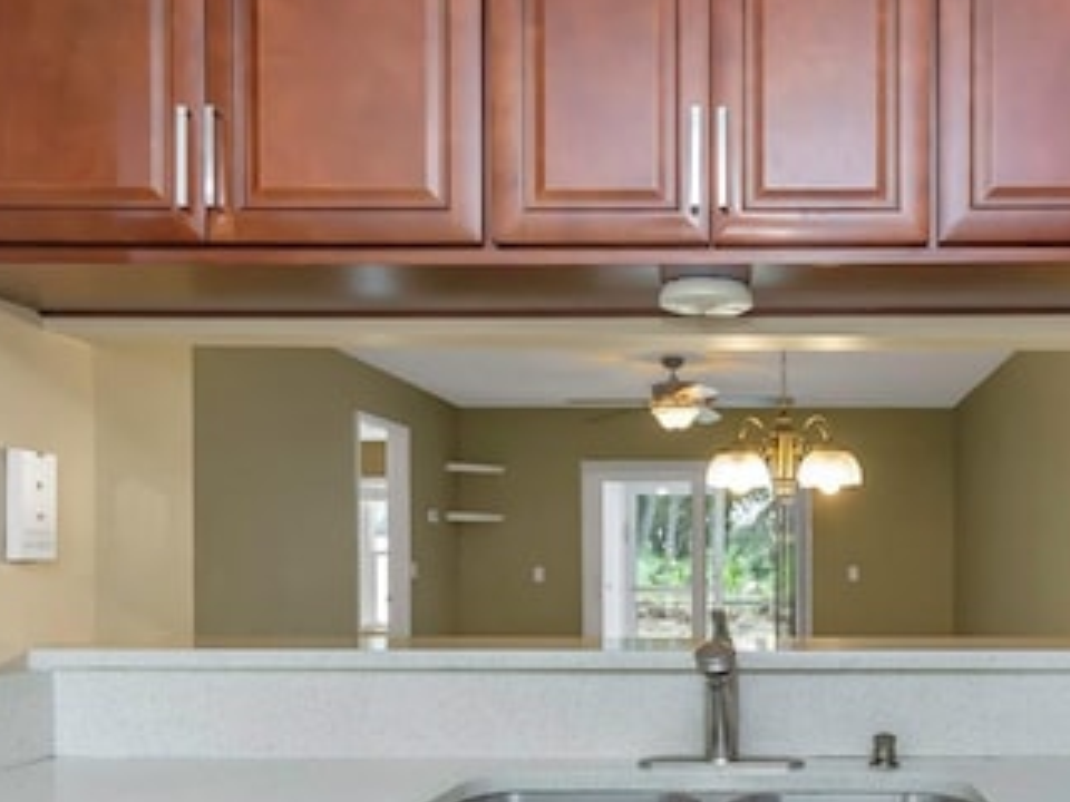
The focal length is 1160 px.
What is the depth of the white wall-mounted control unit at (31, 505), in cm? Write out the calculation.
Endpoints: (25, 448), (25, 564)
Actual size ≈ 18.4 cm
Size in pixels = 564 - 448 = 116 px
Depth = focal length · actual size / size in pixels = 1160 · 18.4 / 116 = 184.0 cm
